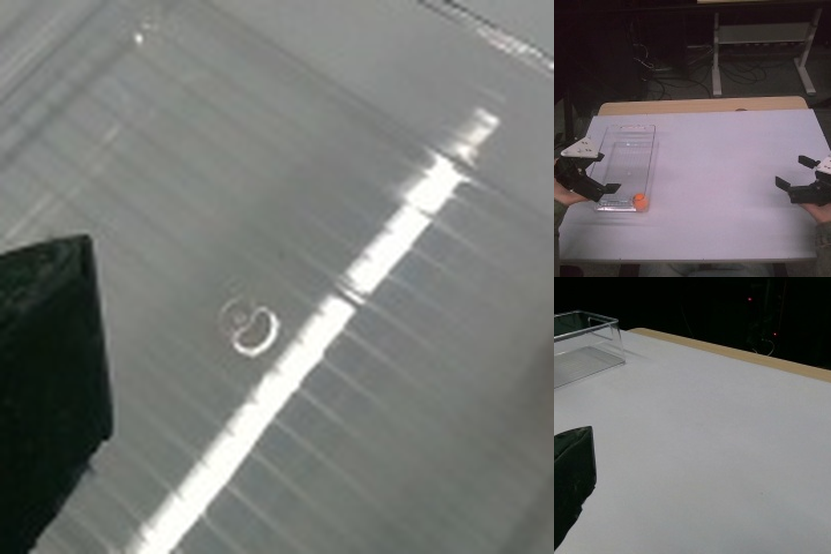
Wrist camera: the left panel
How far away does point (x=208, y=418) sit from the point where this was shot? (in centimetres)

26.0

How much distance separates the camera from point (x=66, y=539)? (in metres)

0.260

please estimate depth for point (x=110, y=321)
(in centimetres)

27.9

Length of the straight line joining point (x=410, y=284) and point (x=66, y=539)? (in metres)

0.116

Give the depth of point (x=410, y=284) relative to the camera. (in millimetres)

256

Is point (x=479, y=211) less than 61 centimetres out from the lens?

Yes

